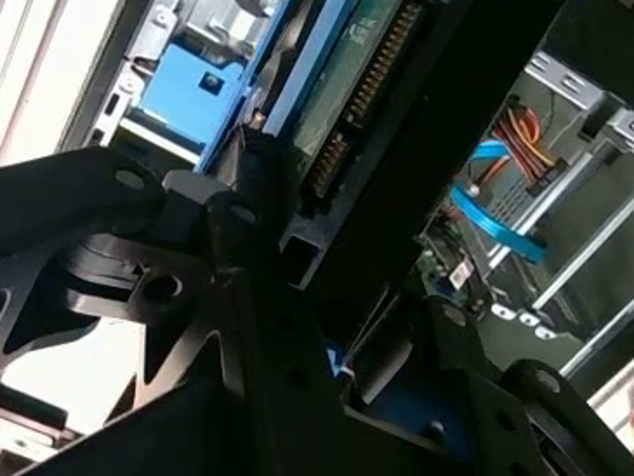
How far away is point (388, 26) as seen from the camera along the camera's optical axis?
4.80 inches

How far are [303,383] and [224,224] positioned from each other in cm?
3.8

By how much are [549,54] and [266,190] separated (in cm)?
25.1

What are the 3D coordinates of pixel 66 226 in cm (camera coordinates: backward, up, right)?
(-9.2, 0.2, -3.4)

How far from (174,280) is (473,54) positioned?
0.060 m

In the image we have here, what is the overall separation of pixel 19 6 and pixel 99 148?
17.30 inches

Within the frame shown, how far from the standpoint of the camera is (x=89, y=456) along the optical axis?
0.223 feet

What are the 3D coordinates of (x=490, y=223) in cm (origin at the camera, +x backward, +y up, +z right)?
(-37.0, 0.8, 9.1)

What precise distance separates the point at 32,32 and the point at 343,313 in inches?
17.89

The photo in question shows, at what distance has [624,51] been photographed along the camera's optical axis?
34.0cm

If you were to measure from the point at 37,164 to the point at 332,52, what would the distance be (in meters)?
0.080

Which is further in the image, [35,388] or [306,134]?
[35,388]

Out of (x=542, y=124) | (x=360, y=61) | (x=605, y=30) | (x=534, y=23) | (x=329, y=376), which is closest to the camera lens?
(x=329, y=376)

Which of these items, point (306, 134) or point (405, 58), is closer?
point (405, 58)

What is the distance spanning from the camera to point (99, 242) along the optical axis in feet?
0.336

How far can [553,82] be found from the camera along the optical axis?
35.2cm

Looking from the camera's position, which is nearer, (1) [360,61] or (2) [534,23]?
(2) [534,23]

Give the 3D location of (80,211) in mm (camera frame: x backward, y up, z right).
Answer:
(-95, 4, -33)

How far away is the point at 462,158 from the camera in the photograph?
4.67 inches

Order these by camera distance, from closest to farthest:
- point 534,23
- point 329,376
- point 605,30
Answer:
point 329,376, point 534,23, point 605,30

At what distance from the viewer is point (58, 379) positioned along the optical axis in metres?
0.451

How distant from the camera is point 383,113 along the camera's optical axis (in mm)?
120

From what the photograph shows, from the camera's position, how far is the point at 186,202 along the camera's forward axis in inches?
4.66
